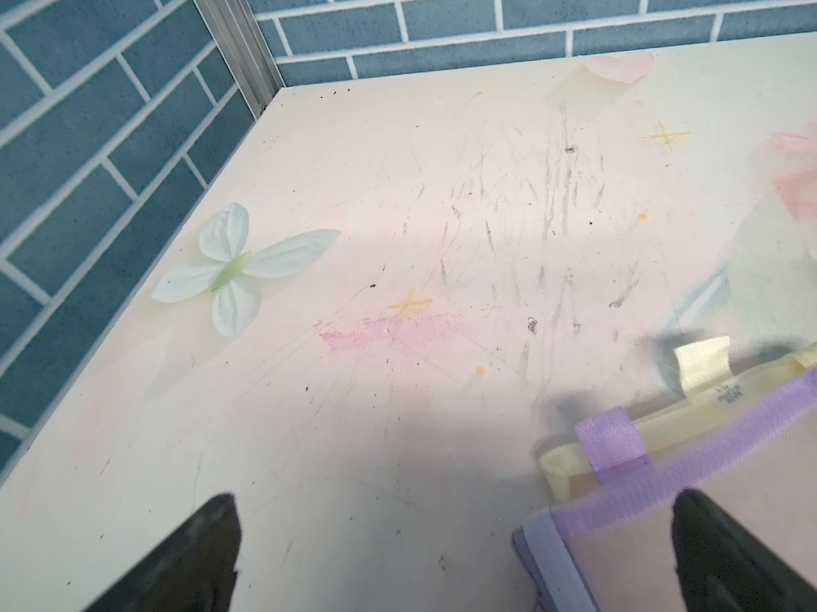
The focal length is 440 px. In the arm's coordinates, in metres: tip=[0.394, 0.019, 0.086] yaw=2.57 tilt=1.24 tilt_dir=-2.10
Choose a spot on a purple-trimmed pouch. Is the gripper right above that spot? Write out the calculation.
Purple-trimmed pouch: at (793, 507)
Spot straight below the gripper: (485, 574)
Error right in the picture ≈ 0.105 m
Error up in the picture ≈ 0.014 m
Picture right, in the arm's axes = (cos(yaw), sin(yaw)) = (cos(2.57), sin(2.57)) = (-0.841, 0.541)
Picture up, in the arm's axes = (-sin(yaw), cos(yaw)) = (-0.541, -0.841)
Move = error right · picture right + error up · picture up = 0.105 · (-0.841, 0.541) + 0.014 · (-0.541, -0.841) = (-0.096, 0.045) m
Target = tip + move = (0.394, 0.019) + (-0.096, 0.045) = (0.298, 0.064) m
Length of the move = √((-0.096)² + 0.045²) = 0.106 m
Lined up (within 0.02 m)? 0.106 ≥ 0.02, so no
